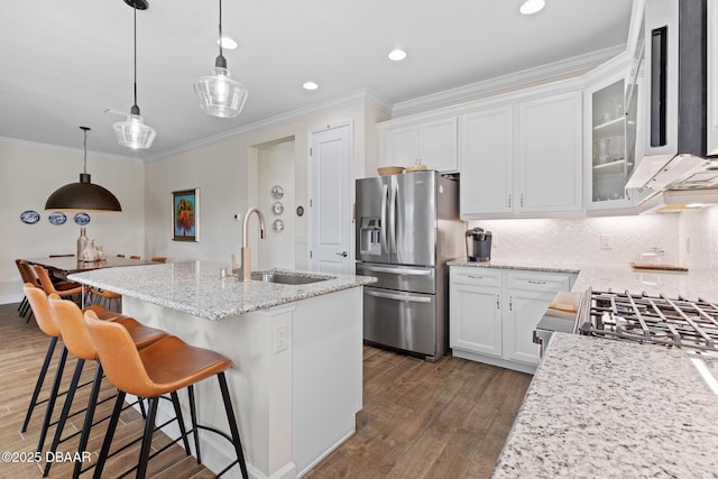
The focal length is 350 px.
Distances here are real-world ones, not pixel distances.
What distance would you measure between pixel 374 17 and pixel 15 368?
4160mm

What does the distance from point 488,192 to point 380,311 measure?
1.55 metres

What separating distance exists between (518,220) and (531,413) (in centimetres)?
313

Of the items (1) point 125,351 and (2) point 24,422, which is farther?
(2) point 24,422

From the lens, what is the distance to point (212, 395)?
5.82 feet

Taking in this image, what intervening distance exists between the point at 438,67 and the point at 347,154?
126 cm

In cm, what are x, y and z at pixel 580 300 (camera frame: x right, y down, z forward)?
(90, 25, 140)

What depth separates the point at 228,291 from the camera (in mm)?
1667

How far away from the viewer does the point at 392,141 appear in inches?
151

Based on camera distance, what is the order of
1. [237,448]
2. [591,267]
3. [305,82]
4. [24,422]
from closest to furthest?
[237,448]
[24,422]
[591,267]
[305,82]

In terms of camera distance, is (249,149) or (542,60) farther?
(249,149)

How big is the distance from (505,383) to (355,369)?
1427 millimetres

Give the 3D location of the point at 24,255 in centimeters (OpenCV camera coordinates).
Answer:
(-556, 26, 573)

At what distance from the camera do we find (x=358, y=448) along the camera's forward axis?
1921 millimetres

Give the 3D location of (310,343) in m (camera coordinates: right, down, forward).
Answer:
(-0.25, 0.53, 1.74)

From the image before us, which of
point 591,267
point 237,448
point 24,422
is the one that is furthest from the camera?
point 591,267

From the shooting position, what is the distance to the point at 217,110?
80.8 inches

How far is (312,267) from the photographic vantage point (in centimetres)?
421

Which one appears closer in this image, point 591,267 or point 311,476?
point 311,476

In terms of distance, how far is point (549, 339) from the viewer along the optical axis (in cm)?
107

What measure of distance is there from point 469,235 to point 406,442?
196 centimetres

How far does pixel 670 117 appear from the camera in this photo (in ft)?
2.73

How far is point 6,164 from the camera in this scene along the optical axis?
5504 millimetres
